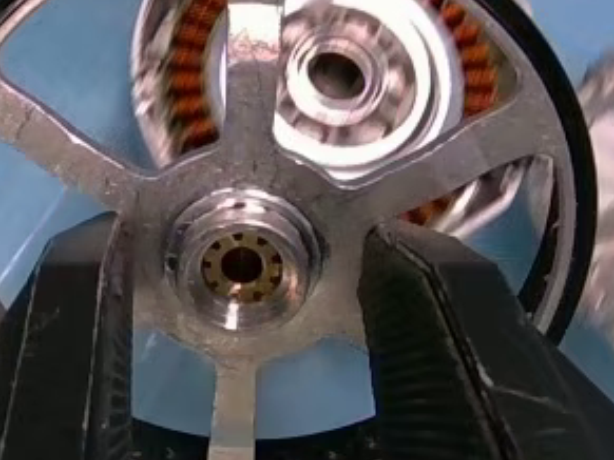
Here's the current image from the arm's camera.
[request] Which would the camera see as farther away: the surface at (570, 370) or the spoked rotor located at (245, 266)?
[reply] the spoked rotor located at (245, 266)
